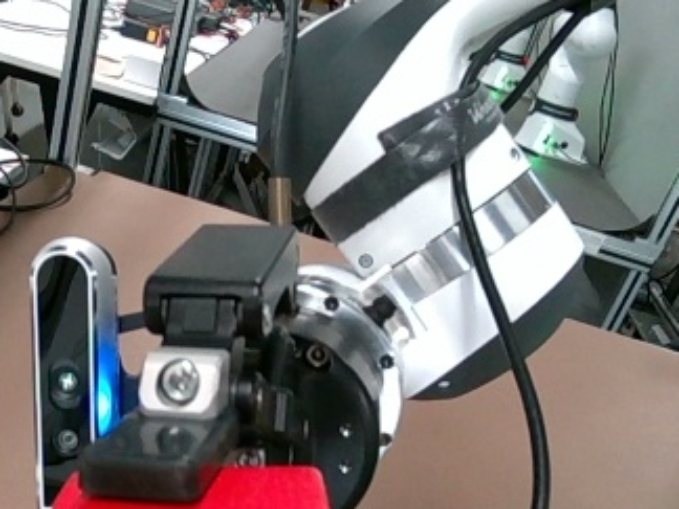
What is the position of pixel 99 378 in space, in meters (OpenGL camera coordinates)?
(-0.064, -0.033, -0.208)

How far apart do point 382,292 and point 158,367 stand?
0.217m

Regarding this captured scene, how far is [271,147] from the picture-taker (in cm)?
38.1

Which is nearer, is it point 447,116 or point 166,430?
point 166,430

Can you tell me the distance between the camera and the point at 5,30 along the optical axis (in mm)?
2574

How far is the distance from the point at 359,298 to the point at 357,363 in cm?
5.0

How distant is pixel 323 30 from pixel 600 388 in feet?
3.168

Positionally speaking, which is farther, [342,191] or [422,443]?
[422,443]

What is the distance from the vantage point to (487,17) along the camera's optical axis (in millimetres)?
382

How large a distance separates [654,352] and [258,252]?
4.397 ft

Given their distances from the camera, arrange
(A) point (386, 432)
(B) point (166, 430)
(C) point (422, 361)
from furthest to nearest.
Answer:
(C) point (422, 361)
(A) point (386, 432)
(B) point (166, 430)

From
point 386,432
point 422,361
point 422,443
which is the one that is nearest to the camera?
point 386,432

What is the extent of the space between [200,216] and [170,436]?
4.142 feet

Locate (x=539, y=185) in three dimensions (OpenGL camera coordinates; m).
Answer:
(0.089, 0.030, -0.383)

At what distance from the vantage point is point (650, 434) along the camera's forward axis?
1128 millimetres

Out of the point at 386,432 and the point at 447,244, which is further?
the point at 447,244

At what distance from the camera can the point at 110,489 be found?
5.01 inches

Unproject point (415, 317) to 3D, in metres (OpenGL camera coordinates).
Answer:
(0.033, -0.028, -0.364)

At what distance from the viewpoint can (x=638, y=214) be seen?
7.583 ft

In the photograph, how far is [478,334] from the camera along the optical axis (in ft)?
1.190

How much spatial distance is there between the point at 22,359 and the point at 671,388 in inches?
38.35

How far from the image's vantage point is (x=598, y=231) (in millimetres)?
2091

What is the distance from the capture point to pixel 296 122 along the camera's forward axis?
378 mm
